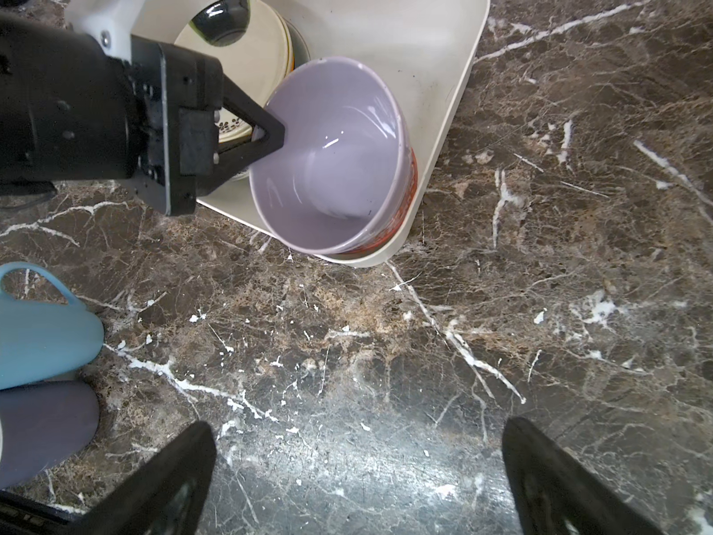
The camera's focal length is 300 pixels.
Is the light-blue mug at pixel [5, 342] left or right of the robot hand? left
Tell me how much farther the gripper must advance to line up with the light-blue mug at pixel [5, 342]. Give it in centimeters. Leave out the unit. 15.2
